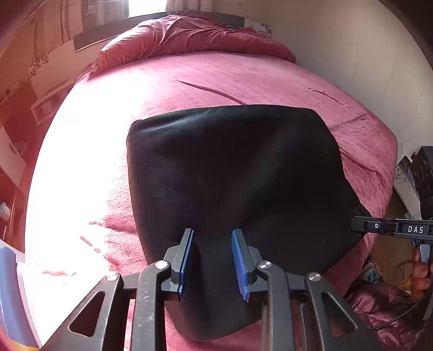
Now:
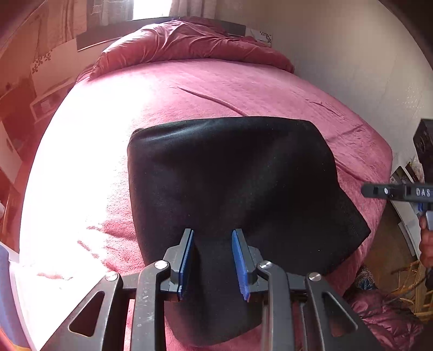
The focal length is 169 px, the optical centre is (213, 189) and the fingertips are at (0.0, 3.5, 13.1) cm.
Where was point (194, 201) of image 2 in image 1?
[195, 192]
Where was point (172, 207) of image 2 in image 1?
[172, 198]
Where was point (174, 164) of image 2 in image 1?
[174, 155]
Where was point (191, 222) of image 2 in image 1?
[192, 215]
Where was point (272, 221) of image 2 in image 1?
[273, 213]
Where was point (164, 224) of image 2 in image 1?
[164, 214]
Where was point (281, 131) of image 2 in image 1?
[283, 120]
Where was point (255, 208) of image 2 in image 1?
[255, 200]
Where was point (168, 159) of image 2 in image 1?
[168, 150]
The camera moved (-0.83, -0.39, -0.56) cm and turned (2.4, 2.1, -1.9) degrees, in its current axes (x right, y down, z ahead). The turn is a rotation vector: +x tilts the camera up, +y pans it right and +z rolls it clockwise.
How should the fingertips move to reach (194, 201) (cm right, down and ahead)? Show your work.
Same point in image 1: (195, 192)
Lens distortion: too large to triangulate
Depth by eye ≈ 17.1 cm
Right of the camera = (x - centre x) × depth / focal length = (194 - 213) × 17.1 / 169 = -1.9 cm
Down from the camera = (y - centre y) × depth / focal length = (201 - 189) × 17.1 / 169 = 1.2 cm
From the fingertips = (right, down, depth) - fingertips = (-1.9, 1.2, 17.1) - (0.0, 3.5, 13.1) = (-1.9, -2.3, 4.0) cm
Is that point where the fingertips would close? no
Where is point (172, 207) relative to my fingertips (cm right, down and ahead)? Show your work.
Same point in image 1: (172, 198)
Lens distortion: small
Corrected for the turn = (172, 198) rotated by (-2.4, -2.1, 1.9) degrees = (165, 204)
Shift in x = 165 - 172 = -7 px, too small to triangulate
Depth by eye ≈ 16.8 cm
Right of the camera = (x - centre x) × depth / focal length = (172 - 213) × 16.8 / 169 = -4.1 cm
Down from the camera = (y - centre y) × depth / focal length = (207 - 189) × 16.8 / 169 = 1.8 cm
From the fingertips = (right, down, depth) - fingertips = (-4.1, 1.8, 16.8) - (0.0, 3.5, 13.1) = (-4.1, -1.7, 3.7) cm
Is that point where the fingertips would close? no
